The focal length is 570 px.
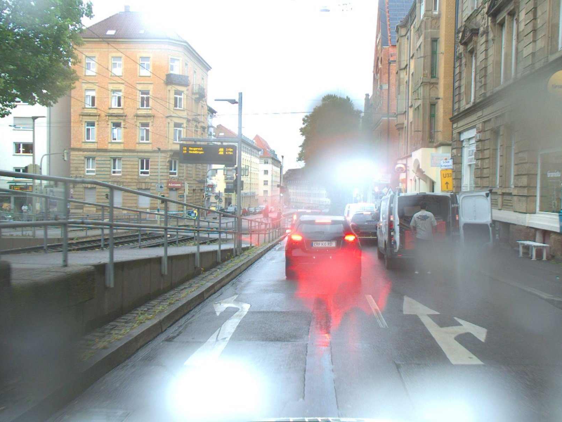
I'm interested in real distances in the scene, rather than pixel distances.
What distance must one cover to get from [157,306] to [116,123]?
60.0m

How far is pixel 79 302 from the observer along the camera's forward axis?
19.1 ft

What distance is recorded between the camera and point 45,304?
505 cm

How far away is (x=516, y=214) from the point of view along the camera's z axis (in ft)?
61.0

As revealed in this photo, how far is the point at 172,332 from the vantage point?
7551 millimetres

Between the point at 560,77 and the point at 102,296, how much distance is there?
11431 mm

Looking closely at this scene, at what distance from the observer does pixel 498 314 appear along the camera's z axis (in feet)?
28.2

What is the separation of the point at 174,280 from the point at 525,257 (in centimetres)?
1095

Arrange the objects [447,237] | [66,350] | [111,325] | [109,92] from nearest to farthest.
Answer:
[66,350] → [111,325] → [447,237] → [109,92]

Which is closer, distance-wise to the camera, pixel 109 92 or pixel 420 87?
pixel 420 87

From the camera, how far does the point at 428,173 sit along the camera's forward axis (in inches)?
1259

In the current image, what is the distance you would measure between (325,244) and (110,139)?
57.3 meters

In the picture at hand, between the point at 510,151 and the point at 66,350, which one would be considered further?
the point at 510,151

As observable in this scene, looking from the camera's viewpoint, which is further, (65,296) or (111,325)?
(111,325)

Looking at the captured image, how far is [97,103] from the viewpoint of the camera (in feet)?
214

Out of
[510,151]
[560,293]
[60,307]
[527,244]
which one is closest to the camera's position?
[60,307]

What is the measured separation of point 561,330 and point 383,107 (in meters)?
63.1

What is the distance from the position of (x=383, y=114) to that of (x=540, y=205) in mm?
52834

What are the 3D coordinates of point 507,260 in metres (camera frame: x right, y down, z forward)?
(6.06, 1.27, 15.08)

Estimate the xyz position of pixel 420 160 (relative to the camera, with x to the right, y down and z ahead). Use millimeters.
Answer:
(8044, -2773, 32544)

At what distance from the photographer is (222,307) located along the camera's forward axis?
948cm

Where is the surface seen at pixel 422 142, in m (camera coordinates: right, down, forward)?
(8.01, -3.68, 31.95)

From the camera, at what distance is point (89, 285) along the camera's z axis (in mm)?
6021
